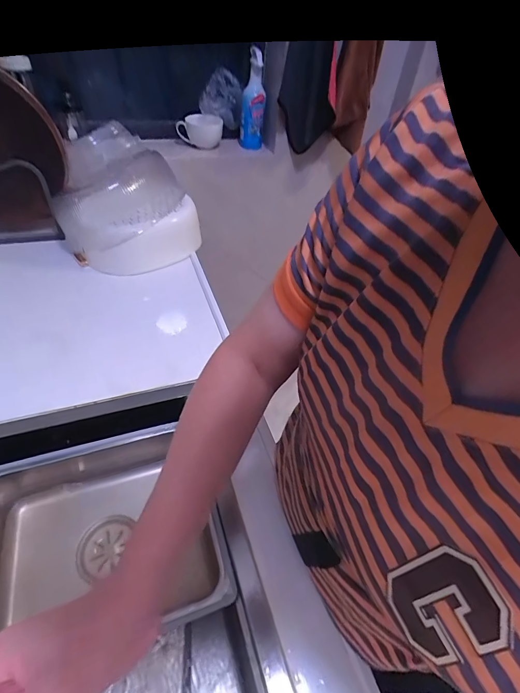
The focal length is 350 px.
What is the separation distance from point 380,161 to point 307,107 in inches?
33.65

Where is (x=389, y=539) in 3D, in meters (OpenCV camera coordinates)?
(0.078, 0.116, 0.210)

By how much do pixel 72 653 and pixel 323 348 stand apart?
241mm

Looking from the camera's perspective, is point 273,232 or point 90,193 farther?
point 273,232

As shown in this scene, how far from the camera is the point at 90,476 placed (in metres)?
0.55

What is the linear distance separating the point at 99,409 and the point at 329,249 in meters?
0.43

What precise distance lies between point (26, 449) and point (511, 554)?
1.932ft

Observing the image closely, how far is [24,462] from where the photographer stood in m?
0.49

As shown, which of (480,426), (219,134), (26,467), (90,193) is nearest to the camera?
(480,426)

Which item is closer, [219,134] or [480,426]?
[480,426]

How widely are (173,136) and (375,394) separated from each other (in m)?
1.09

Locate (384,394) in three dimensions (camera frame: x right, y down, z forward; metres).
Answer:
(0.077, 0.030, 0.217)

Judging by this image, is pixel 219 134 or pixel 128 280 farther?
pixel 219 134

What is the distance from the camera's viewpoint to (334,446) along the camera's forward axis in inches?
9.97

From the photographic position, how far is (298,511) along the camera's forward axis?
14.94 inches

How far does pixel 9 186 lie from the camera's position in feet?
2.54

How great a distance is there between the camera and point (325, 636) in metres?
0.39

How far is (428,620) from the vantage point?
187 mm

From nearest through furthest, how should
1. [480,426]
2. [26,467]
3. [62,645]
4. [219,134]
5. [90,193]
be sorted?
[480,426], [62,645], [26,467], [90,193], [219,134]

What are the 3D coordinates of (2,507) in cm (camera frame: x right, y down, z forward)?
(-36.7, 23.0, 49.8)

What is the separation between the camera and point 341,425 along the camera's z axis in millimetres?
247

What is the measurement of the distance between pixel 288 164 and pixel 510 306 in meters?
1.00

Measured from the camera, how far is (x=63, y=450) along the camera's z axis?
50.7 cm
